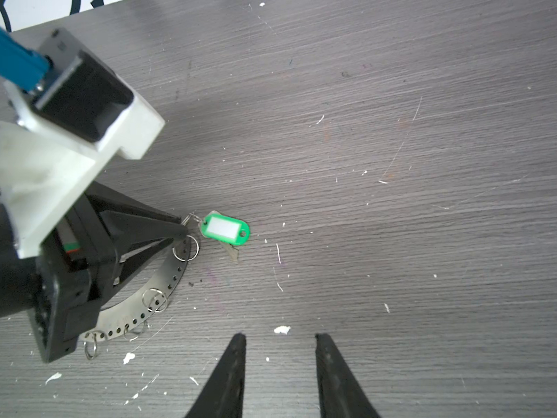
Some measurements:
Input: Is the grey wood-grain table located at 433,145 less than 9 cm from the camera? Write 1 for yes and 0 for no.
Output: 0
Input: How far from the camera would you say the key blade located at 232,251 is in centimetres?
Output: The image puts the key blade located at 232,251 at a depth of 21.6 cm.
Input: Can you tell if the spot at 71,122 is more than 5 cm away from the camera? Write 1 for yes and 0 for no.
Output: 1
